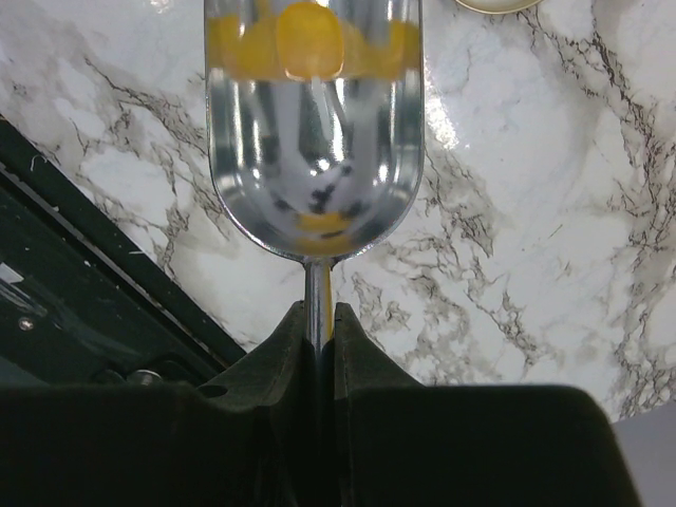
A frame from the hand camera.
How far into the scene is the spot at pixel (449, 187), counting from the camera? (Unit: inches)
The spot at pixel (449, 187) sits about 10.6 in away.
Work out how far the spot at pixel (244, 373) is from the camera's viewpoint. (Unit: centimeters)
Somewhere near 8.4 cm.
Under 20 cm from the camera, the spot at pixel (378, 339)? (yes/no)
no
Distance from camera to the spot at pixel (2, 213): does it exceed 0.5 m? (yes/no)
no
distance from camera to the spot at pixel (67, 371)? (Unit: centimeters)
I'd say 33.5 cm.
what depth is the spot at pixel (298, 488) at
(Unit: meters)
It's roughly 0.077 m from the lens.
